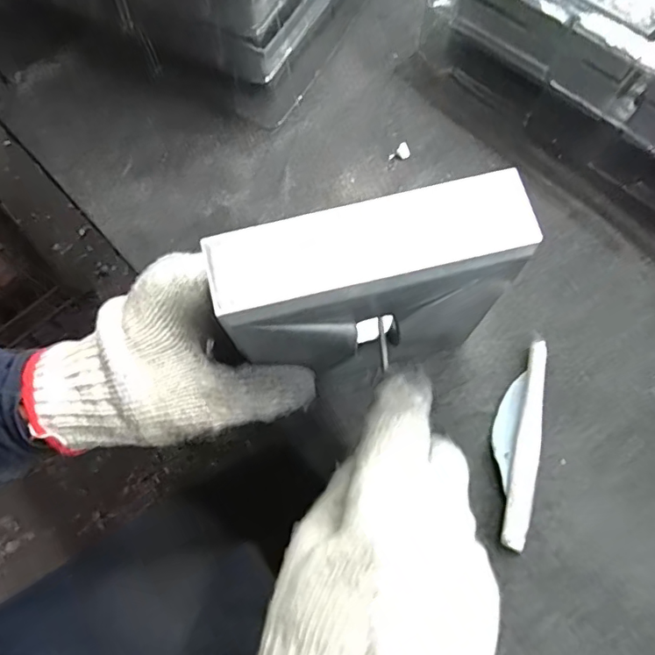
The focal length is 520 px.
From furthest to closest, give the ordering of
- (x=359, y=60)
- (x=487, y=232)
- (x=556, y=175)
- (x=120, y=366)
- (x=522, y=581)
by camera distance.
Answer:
(x=359, y=60) → (x=556, y=175) → (x=522, y=581) → (x=120, y=366) → (x=487, y=232)

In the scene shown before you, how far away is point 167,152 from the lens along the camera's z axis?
385 millimetres

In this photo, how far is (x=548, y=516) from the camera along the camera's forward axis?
0.954ft

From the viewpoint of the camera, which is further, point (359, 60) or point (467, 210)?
point (359, 60)

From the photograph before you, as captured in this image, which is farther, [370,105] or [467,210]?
[370,105]

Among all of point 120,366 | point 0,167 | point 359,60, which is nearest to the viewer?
point 120,366

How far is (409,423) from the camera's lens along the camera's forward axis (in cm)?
21.9

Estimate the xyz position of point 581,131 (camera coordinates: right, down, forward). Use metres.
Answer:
(0.180, -0.138, 0.371)

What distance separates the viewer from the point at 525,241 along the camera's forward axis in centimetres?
20.6

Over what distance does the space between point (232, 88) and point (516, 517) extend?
343 mm

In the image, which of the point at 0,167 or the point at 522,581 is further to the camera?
the point at 0,167

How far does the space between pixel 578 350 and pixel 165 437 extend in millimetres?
247

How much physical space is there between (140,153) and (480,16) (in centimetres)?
26.3

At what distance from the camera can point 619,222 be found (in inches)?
13.88

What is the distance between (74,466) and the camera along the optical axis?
3.470ft

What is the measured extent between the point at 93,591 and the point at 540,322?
0.355m

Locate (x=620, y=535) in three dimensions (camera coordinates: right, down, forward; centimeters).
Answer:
(16.1, 11.4, 28.7)

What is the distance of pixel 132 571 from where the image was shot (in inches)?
15.14

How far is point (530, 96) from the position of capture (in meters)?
0.378

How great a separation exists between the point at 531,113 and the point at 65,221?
3.692 feet

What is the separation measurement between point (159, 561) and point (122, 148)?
30.9cm

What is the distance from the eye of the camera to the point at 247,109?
39.0cm

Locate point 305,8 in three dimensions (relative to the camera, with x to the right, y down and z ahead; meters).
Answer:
(-0.015, -0.225, 0.371)
